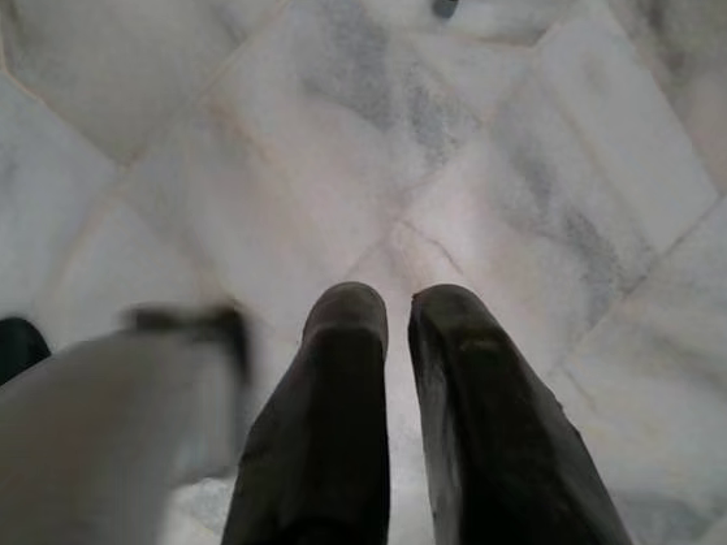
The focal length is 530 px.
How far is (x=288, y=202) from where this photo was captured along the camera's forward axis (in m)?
0.636

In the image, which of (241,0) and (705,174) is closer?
(241,0)

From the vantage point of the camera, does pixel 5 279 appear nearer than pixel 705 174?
Yes

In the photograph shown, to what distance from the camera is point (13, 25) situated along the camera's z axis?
58.6 centimetres

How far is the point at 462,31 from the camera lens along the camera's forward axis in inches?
25.36

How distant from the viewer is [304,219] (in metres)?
0.641

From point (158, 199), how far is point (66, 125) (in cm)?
13.0

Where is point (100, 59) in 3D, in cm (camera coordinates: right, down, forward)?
(-30.2, -24.5, 59.9)

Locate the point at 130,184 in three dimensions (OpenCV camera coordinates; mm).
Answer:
(-274, -104, 613)

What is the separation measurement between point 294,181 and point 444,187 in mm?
185

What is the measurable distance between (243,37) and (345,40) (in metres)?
0.119

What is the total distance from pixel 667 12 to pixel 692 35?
1.77 inches

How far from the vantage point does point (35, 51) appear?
591 mm

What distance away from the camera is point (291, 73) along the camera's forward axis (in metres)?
0.625

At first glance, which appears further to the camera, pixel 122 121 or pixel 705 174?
pixel 705 174

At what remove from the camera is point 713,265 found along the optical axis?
0.703 m

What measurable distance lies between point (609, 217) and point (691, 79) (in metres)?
0.207

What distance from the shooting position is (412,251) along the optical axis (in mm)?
660

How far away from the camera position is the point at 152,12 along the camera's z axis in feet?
1.973

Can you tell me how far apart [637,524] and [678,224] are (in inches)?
16.00

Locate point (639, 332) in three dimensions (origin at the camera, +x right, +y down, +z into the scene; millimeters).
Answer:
(363, 79, 697)
